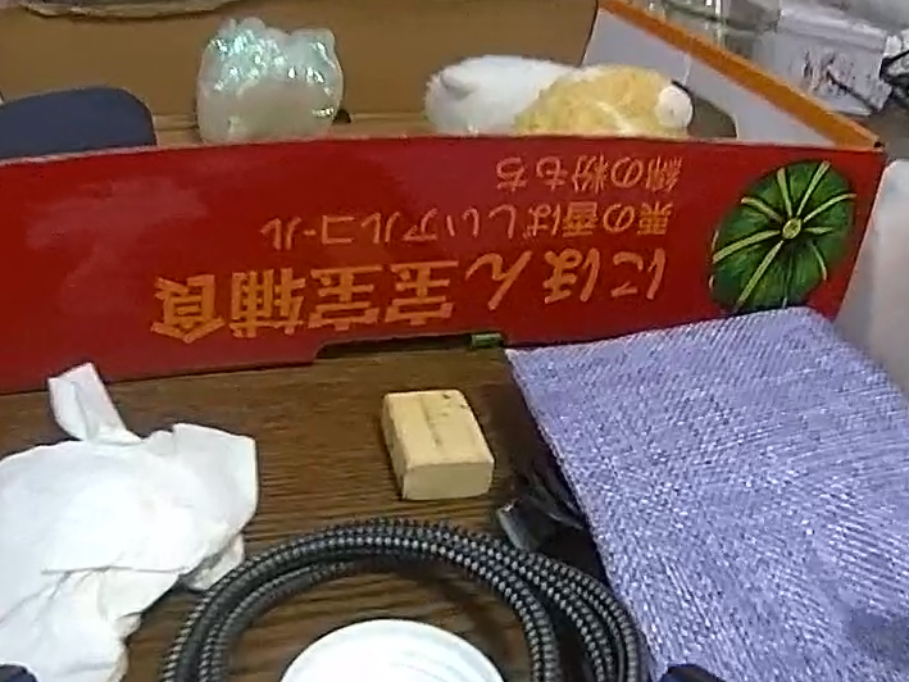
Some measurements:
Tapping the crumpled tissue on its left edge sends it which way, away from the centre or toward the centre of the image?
toward the centre
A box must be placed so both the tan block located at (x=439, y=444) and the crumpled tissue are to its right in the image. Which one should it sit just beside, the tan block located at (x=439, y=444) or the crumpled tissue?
the crumpled tissue
